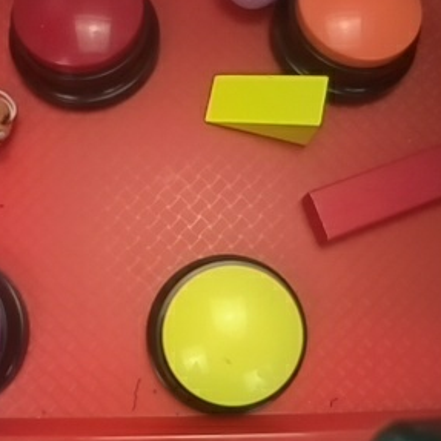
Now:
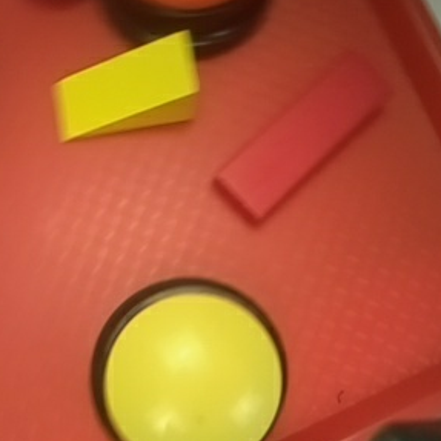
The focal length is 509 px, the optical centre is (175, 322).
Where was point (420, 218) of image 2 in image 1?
out of view
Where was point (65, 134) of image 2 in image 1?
[207, 116]
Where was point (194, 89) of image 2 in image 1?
[316, 123]
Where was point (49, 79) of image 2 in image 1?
[211, 71]
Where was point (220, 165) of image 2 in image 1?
[313, 188]
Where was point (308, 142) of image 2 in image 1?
[387, 198]
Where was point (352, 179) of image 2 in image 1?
[409, 241]
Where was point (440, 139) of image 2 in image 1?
out of view
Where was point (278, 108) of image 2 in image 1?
[374, 164]
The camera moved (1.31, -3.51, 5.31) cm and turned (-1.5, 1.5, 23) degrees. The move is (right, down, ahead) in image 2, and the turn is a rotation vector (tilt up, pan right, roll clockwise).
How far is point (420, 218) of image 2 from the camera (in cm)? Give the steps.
Same point in image 1: out of view, so can't triangulate
Estimated depth ≈ 24.8 cm
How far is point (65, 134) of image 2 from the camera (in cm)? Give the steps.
Same point in image 1: (207, 116)
Lens distortion: small
Without the rotation = (207, 116) rotated by (1.5, -1.5, -23) degrees = (108, 107)
Disparity in x = 108 - 65 = 43 px
Pixels from centre = 108 - 175 = -67 px
Depth = (focal length * move right - pixels from centre * move ahead) / disparity = (509 * 1.31 - (-67) * 5.31) / 43 = (666.79 - (-355.77)) / 43 = 1022.56 / 43 = 23.8 cm
